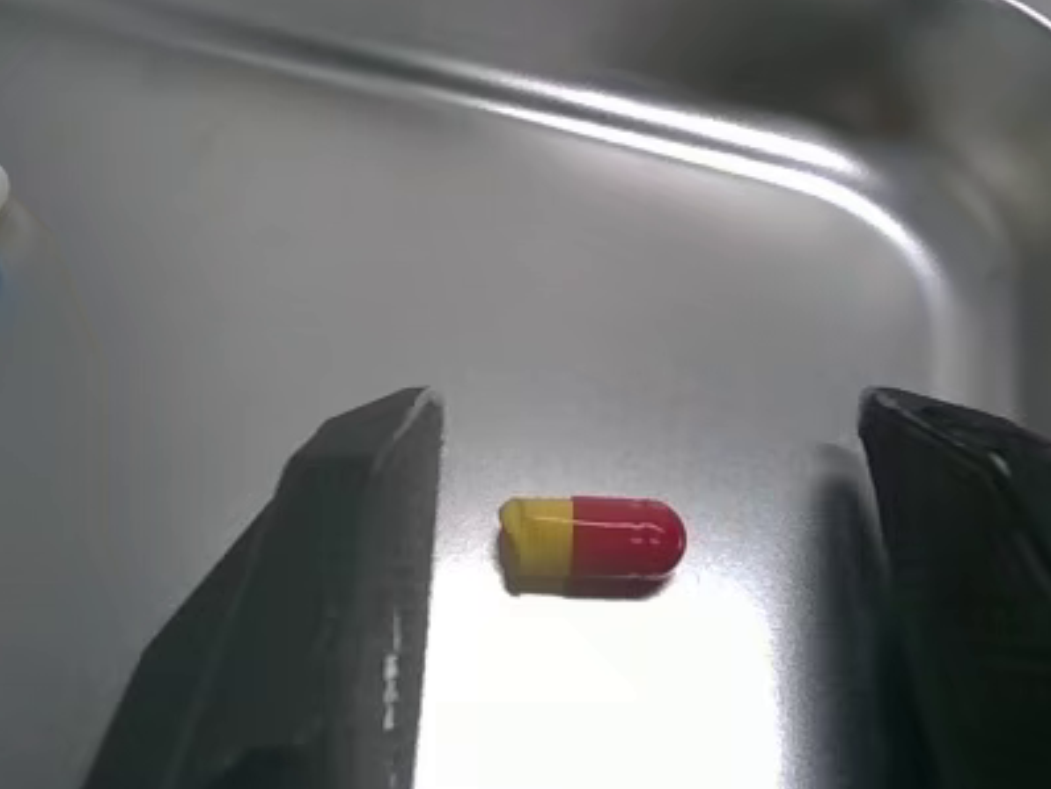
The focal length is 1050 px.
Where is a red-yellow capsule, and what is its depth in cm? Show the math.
Pixel: (590, 539)
Edges: (505, 538), (685, 538)
Apparent size = 685 - 505 = 180 px
Physical size ≈ 1.7 cm
Distance from the camera = focal length · physical size / apparent size = 1050 · 1.7 / 180 = 9.9 cm
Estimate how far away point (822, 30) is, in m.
0.125
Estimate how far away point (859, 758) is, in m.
0.092
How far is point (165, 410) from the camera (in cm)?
10.5
